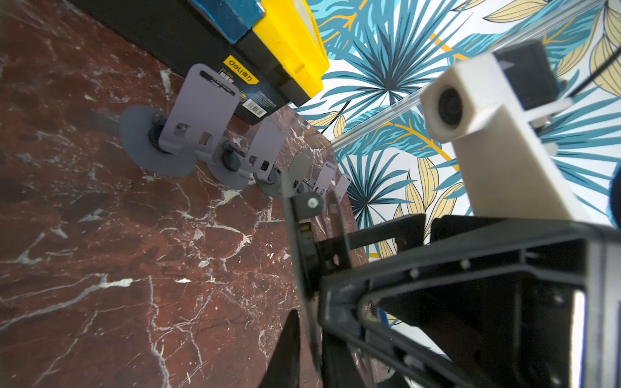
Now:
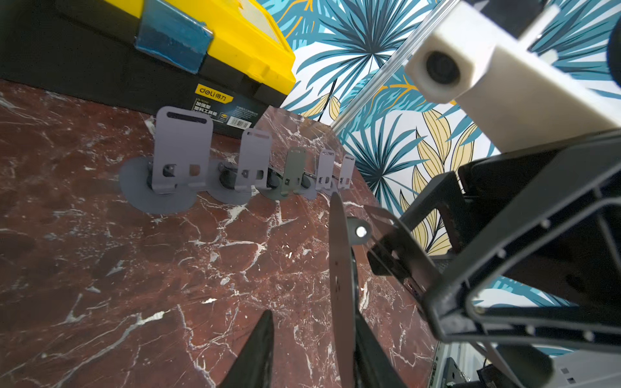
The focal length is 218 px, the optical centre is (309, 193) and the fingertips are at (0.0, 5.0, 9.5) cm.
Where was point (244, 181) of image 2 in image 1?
[248, 167]
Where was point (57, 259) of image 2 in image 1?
[26, 185]
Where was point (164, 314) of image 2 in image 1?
[132, 283]
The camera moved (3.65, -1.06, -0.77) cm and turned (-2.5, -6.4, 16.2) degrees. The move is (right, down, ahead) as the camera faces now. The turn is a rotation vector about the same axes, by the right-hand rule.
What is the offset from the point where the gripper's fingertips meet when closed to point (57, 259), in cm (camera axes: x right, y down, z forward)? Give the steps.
Same point in image 1: (26, 185)
Lens distortion: small
Corrected for the turn = (26, 185) rotated by (2.5, 6.4, -16.2) degrees = (91, 243)
Parallax in x = 91 − 57 = 34 px
Pixels from centre = 91 − 309 = -218 px
Depth = (focal length × move right − pixels from centre × move ahead) ÷ parallax = (218 × 3.65 − (-218) × (-0.77)) ÷ 34 = (795.7 − 167.86) ÷ 34 = 627.84 ÷ 34 = 18.5 cm
Right of the camera ≈ -21.5 cm
Down from the camera ≈ 5.3 cm
From the fingertips = (right, down, depth) − fingertips = (-21.5, 5.3, 18.5) − (0.0, 5.0, 9.5) = (-21.5, 0.3, 9.0) cm
Would closing now pinch that exact spot? no
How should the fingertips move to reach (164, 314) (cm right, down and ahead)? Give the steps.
Same point in image 1: (132, 283)
Lens distortion: small
Corrected for the turn = (132, 283) rotated by (2.5, 6.4, -16.2) degrees = (199, 304)
Parallax in x = 199 − 164 = 35 px
Pixels from centre = 199 − 309 = -110 px
Depth = (focal length × move right − pixels from centre × move ahead) ÷ parallax = (218 × 3.65 − (-110) × (-0.77)) ÷ 35 = (795.7 − 84.7) ÷ 35 = 711 ÷ 35 = 20.3 cm
Right of the camera ≈ -13.6 cm
Down from the camera ≈ 10.6 cm
From the fingertips = (right, down, depth) − fingertips = (-13.6, 10.6, 20.3) − (0.0, 5.0, 9.5) = (-13.6, 5.6, 10.8) cm
Would closing now pinch that exact spot? no
